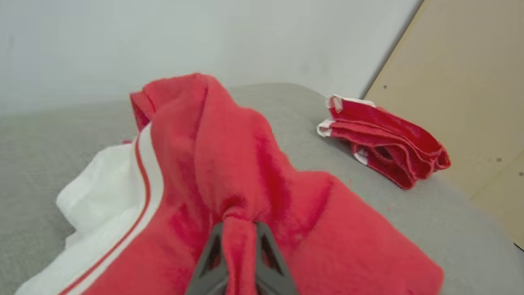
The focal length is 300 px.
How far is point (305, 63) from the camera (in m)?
0.867
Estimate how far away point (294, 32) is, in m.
0.750
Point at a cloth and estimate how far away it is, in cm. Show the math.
Pixel: (395, 147)
Edges: (327, 105), (433, 171)
Span in the image = sqrt((433 - 327)^2 + (171 - 105)^2) = 125 px
Actual span ≈ 15.4 cm
Distance = focal length * actual span / span in the image = 300 * 15.4 / 125 = 37.0 cm
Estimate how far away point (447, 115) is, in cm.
100.4
